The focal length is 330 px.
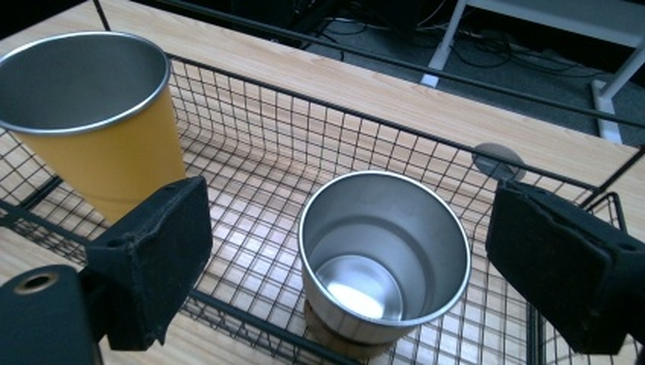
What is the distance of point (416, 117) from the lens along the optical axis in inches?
13.24

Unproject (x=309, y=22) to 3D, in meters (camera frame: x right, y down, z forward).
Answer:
(-0.058, -0.749, 1.540)

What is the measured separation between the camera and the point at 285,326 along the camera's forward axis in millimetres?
204

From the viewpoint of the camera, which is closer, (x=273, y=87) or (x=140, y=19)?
(x=273, y=87)

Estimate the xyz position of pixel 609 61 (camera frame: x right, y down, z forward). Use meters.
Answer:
(1.399, -0.588, 1.600)

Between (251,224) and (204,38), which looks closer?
(251,224)

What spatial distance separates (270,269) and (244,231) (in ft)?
0.12

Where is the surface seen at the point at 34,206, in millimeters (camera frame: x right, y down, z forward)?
(-214, 18, 244)

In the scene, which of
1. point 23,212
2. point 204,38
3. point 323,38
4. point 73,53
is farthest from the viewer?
point 323,38

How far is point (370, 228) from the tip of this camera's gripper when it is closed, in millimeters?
102

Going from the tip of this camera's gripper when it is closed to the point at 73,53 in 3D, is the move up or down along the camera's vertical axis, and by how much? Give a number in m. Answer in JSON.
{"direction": "up", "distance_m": 0.081}

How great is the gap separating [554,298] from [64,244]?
26.6 centimetres

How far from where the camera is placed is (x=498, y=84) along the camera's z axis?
4.795ft

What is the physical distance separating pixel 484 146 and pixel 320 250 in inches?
8.01

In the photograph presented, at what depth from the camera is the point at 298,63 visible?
38.5cm

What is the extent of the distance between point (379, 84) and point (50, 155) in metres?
0.30

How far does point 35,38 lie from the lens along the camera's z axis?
0.38 m

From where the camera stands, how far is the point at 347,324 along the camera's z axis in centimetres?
13.4

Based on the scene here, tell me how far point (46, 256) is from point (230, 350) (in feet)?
0.48

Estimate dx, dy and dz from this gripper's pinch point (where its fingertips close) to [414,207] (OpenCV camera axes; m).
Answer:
(0.041, 0.007, 0.067)

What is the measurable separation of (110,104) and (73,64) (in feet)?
0.10

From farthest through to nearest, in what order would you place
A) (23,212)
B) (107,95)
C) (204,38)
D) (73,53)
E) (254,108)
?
(204,38), (254,108), (107,95), (73,53), (23,212)

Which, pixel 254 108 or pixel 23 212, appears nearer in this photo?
pixel 23 212

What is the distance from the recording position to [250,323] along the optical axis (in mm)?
131

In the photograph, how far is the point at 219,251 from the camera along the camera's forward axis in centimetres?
23.1

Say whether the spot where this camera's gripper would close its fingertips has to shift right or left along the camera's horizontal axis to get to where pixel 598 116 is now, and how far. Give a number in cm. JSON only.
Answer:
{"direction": "right", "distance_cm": 12.9}

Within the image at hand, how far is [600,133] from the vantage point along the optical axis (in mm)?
1287
